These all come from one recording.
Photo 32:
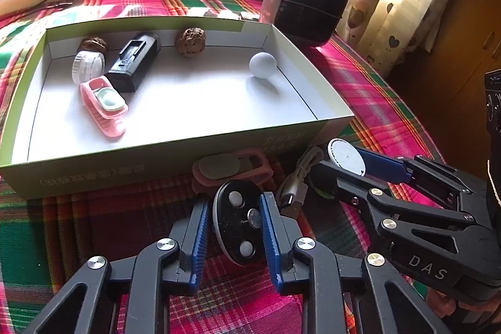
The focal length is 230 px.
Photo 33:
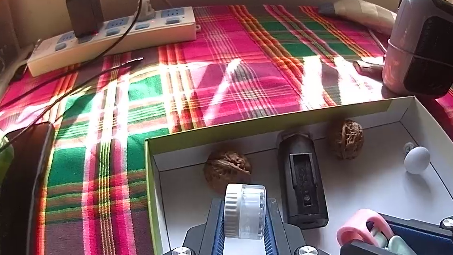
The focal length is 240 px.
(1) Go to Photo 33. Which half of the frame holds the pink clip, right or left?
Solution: right
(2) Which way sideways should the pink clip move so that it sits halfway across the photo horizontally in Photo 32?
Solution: right
